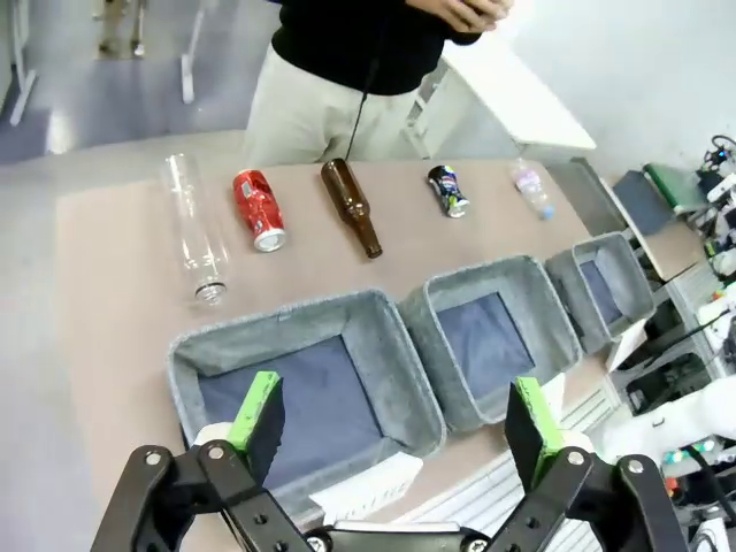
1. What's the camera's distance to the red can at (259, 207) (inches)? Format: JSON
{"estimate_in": 24.0}
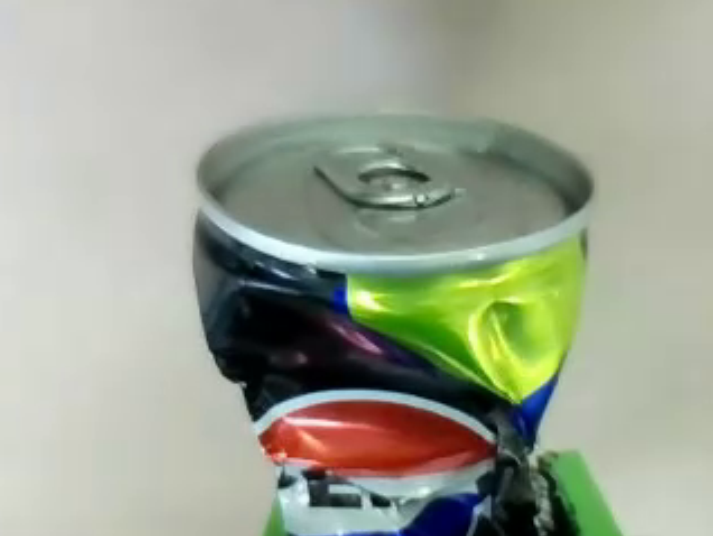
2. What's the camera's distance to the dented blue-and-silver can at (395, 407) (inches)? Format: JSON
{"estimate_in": 4.2}
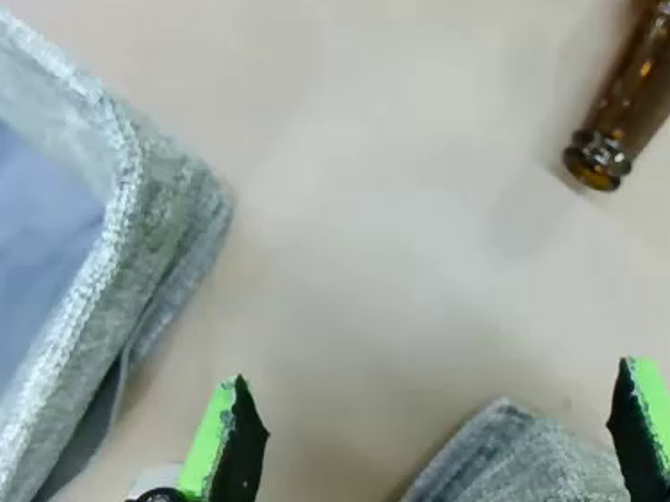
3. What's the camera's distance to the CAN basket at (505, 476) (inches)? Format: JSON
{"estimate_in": 7.5}
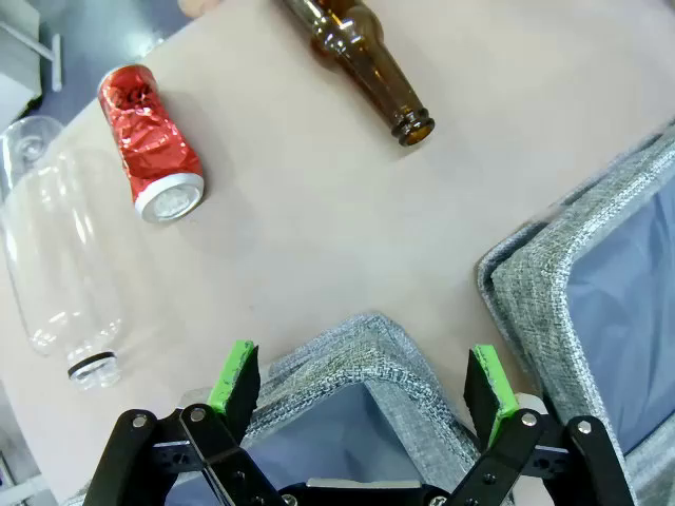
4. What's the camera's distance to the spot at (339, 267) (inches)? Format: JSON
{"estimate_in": 9.9}
